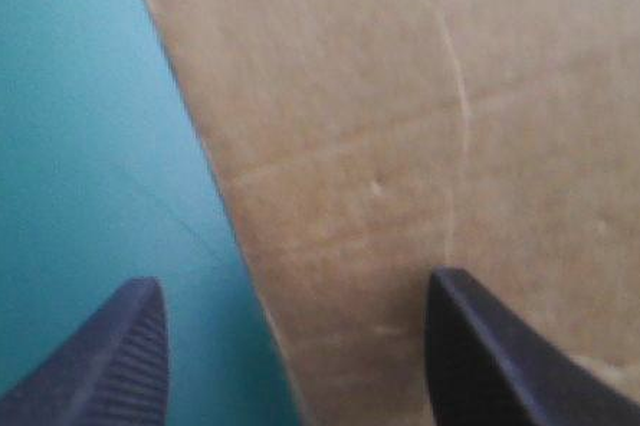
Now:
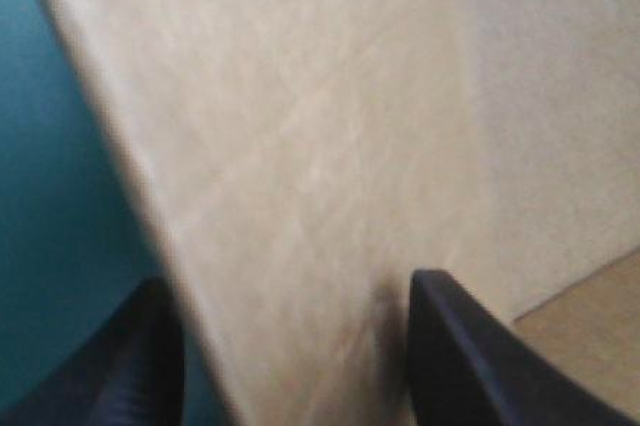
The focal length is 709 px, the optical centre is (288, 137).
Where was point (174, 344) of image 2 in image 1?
on the gripper
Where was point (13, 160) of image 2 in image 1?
[217, 272]
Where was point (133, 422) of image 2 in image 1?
on the gripper
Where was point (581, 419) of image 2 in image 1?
on the gripper
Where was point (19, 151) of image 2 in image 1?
[220, 267]
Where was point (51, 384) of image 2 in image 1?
on the gripper
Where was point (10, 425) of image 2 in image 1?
on the gripper
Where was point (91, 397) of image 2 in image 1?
on the gripper
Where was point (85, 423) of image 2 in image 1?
on the gripper
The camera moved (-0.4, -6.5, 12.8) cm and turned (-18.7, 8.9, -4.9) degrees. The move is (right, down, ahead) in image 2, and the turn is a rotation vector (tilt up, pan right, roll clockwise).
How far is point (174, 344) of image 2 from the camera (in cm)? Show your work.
In image 1: it moves with the camera, so can't triangulate
Estimated depth ~ 11.0 cm
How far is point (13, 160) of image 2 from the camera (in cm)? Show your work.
In image 1: (217, 272)
Lens distortion: small
Corrected for the turn = (217, 272) rotated by (18.7, -8.9, 4.9) degrees = (102, 27)
Shift in y = 27 - 160 = -133 px
Pixels from centre = 27 - 137 = -110 px
Depth = (focal length * move down - pixels from centre * move ahead) / shift = (709 * (-6.5) - (-110) * 12.8) / (-133) = (-4608.5 - (-1408)) / (-133) = -3200.5 / (-133) = 24.1 cm
